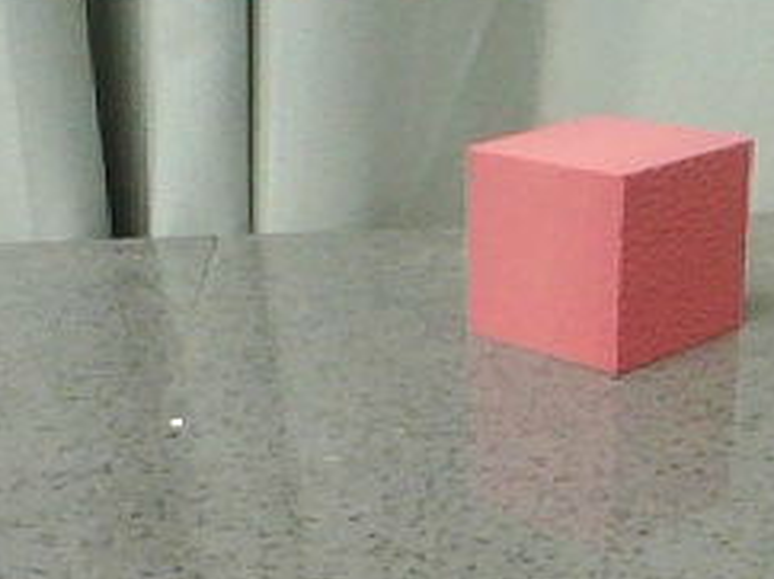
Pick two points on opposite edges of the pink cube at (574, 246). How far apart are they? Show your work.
Real size ≈ 8.2 cm
Edges: (471, 246), (743, 246)
Size in the image = 743 - 471 = 272 px
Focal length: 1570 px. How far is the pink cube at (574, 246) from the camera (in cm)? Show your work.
Depth = focal length · real size / size in the image = 1570 · 8.2 / 272 = 47.3 cm
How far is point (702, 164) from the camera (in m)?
0.459
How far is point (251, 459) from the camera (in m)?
0.416
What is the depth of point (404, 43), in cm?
60.8
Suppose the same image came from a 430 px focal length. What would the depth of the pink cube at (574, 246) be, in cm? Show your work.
Depth = focal length · real size / size in the image = 430 · 8.2 / 272 = 13.0 cm
